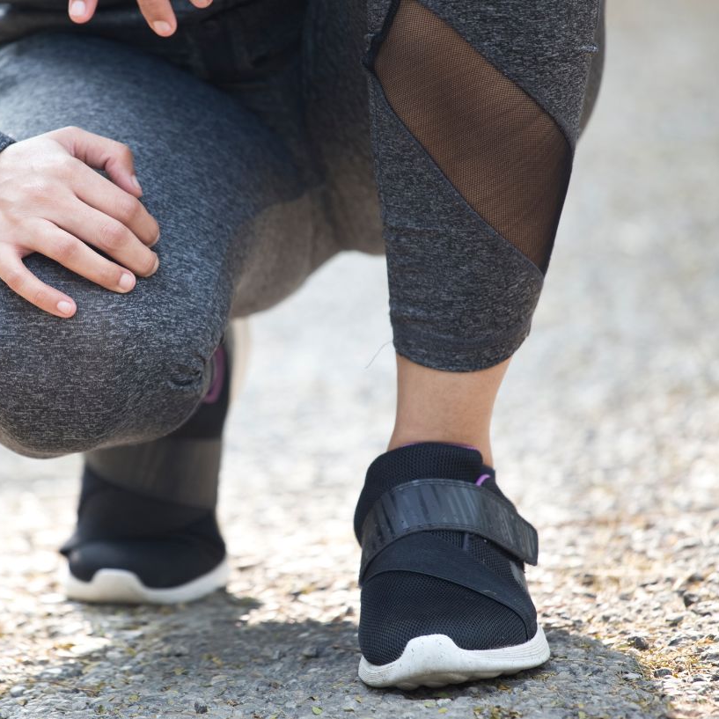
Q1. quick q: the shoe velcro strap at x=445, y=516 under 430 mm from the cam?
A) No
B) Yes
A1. A)

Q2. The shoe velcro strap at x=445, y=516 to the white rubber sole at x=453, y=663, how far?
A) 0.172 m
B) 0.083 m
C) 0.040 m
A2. B)

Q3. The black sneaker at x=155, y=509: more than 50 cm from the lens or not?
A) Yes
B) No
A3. A)

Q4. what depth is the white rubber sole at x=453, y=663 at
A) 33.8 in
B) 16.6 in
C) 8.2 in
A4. A)

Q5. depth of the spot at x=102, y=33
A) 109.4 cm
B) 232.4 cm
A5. A)

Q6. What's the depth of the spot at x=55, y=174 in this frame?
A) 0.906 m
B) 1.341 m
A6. A)

